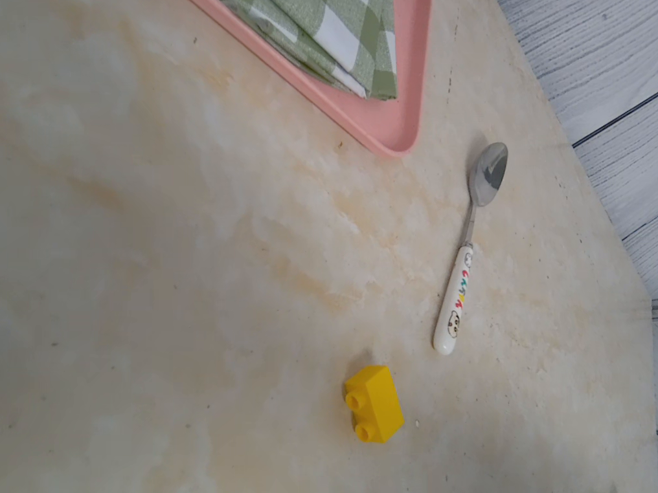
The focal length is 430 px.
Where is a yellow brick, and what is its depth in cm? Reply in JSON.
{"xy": [375, 404], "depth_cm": 21.7}
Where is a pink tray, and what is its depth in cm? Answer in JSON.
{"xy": [386, 124], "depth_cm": 27.2}
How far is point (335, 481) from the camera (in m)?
0.213
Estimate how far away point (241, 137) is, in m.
0.193
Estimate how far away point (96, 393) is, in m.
0.142
